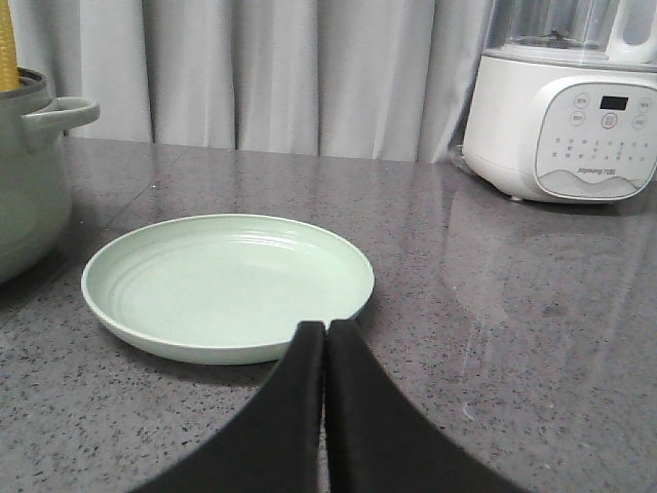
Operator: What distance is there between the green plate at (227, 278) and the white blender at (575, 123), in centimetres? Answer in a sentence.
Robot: Measured in 3D, the distance from the green plate at (227, 278) to the white blender at (575, 123) is 42 cm.
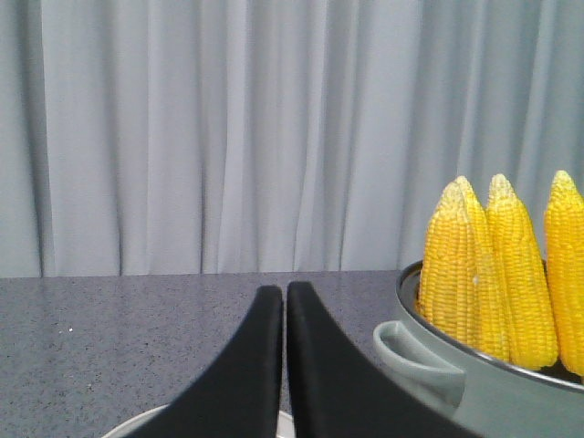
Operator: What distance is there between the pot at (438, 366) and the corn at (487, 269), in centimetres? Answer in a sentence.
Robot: Measured in 3D, the distance from the pot at (438, 366) to the corn at (487, 269) is 14 cm.
